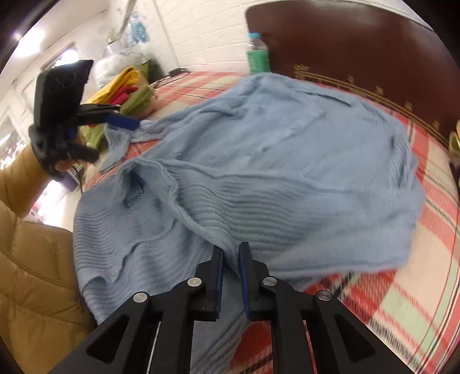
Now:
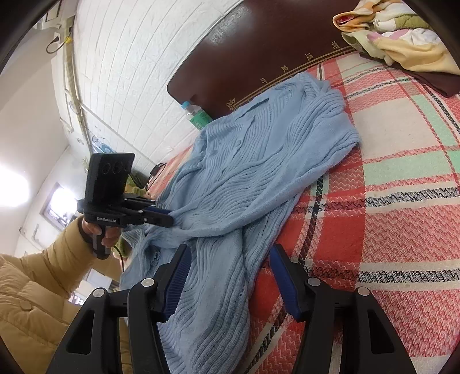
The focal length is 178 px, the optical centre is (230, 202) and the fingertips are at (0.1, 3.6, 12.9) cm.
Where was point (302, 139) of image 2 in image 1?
[373, 212]
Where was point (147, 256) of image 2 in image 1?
[126, 182]
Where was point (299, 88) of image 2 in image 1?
[388, 132]
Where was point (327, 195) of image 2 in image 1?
[351, 287]
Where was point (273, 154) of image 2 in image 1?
[333, 190]
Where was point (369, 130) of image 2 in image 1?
[415, 252]
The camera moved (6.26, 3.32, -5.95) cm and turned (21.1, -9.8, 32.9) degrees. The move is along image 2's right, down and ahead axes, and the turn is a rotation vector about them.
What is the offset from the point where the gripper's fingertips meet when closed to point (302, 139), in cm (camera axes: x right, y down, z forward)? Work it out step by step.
Match in image 1: (373, 212)
Lens distortion: too large to triangulate
Estimated depth ≈ 14.3 cm
Right of the camera ≈ 6.5 cm
Down from the camera ≈ -5.7 cm
Offset = (right, down, depth) − fingertips = (6.5, -5.7, 14.3) − (0.1, 3.6, 12.9) = (6.4, -9.3, 1.4) cm
Between the fingers? no
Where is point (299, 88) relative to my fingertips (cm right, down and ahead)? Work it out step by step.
Match in image 1: (388, 132)
Lens distortion: too large to triangulate
Estimated depth ≈ 23.0 cm
Right of the camera ≈ 11.2 cm
Down from the camera ≈ -18.6 cm
Offset = (right, down, depth) − fingertips = (11.2, -18.6, 23.0) − (0.1, 3.6, 12.9) = (11.1, -22.2, 10.1) cm
Between the fingers? no
